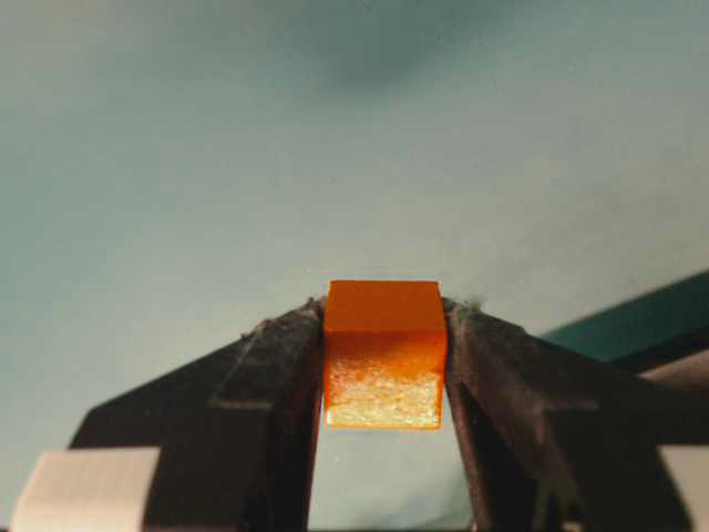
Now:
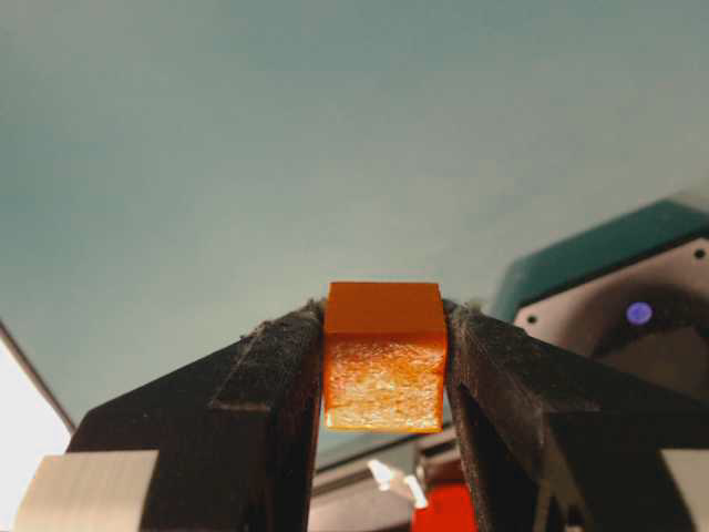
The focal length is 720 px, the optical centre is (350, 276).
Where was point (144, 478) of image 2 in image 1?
on the gripper
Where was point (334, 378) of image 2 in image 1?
moved
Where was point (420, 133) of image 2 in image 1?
[402, 195]
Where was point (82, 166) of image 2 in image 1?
out of view
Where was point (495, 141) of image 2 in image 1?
[501, 205]
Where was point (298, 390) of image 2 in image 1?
on the gripper
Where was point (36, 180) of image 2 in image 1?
out of view
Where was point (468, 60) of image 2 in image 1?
[464, 100]
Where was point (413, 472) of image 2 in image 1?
out of view
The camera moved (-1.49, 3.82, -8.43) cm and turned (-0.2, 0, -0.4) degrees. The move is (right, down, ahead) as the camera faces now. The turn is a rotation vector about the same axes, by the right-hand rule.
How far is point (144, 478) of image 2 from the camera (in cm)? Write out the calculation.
Same point in image 1: it moves with the camera, so can't triangulate
Depth by eye ~ 7.7 cm
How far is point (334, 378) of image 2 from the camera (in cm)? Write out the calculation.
Same point in image 1: it moved, so can't triangulate
Depth by eye ~ 13.3 cm
